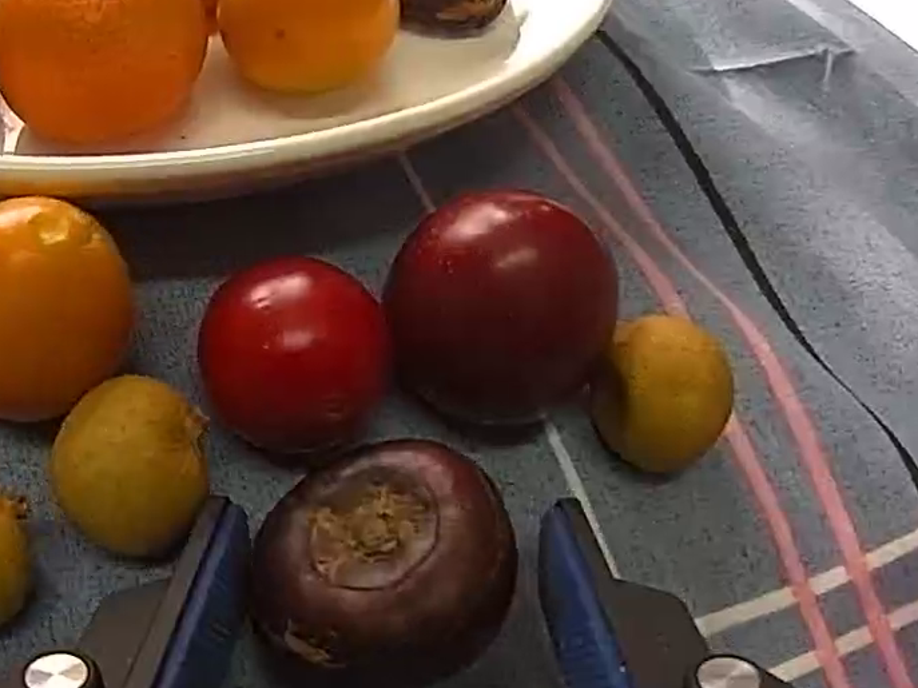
If I tell a helper to swap the red fruit seen at (503, 290) with the small yellow fruit seen at (666, 392), in which direction would they carry the red fruit seen at (503, 290) across the image, right or left?
Answer:
right
With x increasing rightward, is the step dx from the small yellow fruit seen at (666, 392) to the image centre positive?
Answer:
no
